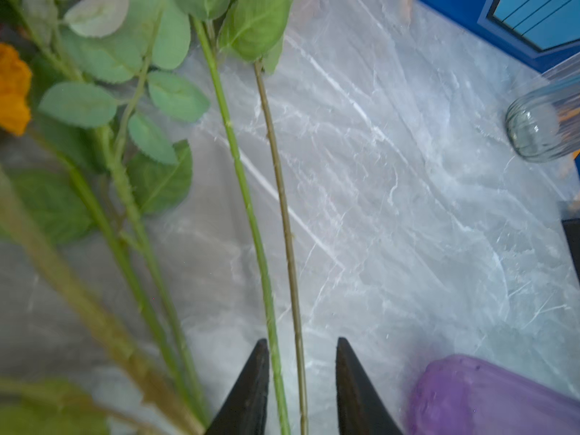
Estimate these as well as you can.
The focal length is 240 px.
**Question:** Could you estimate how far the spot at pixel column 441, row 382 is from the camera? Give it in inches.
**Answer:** Close to 7.1 inches.

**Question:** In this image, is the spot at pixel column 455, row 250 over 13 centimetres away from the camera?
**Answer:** Yes

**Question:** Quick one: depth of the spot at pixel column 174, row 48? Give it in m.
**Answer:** I'd estimate 0.153 metres.

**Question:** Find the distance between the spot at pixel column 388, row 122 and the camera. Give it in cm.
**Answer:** About 25.1 centimetres from the camera.

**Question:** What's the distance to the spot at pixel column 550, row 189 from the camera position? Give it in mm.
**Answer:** About 393 millimetres.

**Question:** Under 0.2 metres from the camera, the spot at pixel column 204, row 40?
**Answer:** Yes

